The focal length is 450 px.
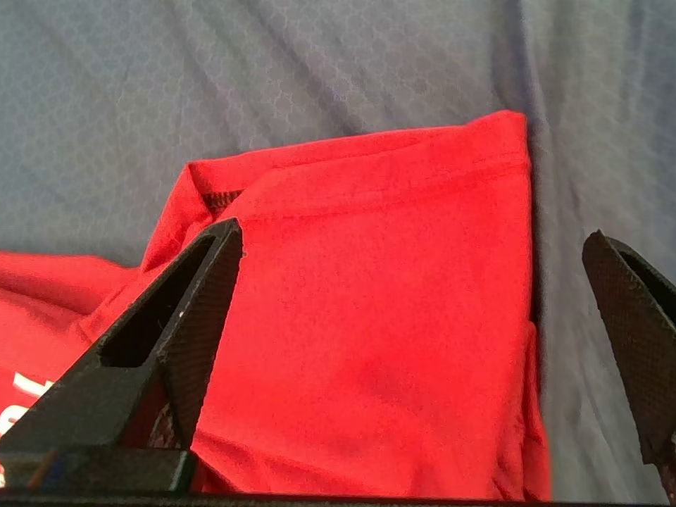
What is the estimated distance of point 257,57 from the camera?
197 millimetres

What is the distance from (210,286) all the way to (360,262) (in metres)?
0.075

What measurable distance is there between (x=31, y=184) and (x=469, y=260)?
8.07 inches

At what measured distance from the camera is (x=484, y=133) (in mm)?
152

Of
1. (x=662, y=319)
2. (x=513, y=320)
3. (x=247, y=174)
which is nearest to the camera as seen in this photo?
(x=662, y=319)

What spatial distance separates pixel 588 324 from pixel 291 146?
129mm

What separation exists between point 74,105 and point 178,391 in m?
0.190

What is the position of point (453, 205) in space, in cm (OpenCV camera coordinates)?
(4.1, -1.7, 15.9)

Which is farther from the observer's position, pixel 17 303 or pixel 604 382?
pixel 17 303

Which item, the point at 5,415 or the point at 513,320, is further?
the point at 5,415

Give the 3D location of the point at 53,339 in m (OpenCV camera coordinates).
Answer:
(-0.124, 0.037, 0.208)

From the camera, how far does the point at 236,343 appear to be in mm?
179

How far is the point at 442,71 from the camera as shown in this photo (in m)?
0.171

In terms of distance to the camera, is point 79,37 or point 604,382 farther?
point 79,37

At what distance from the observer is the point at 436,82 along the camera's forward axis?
17.2 centimetres

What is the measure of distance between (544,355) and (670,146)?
8.4 centimetres

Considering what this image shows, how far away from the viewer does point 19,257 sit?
0.225 m

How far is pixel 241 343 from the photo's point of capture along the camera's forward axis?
17.8 cm

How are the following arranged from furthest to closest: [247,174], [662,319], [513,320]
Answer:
1. [247,174]
2. [513,320]
3. [662,319]

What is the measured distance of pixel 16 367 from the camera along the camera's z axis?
8.60 inches

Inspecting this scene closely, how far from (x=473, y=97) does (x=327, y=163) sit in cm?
6.1

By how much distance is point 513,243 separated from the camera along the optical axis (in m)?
0.152

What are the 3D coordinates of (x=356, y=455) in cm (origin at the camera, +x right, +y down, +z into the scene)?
(0.7, 7.2, 16.1)
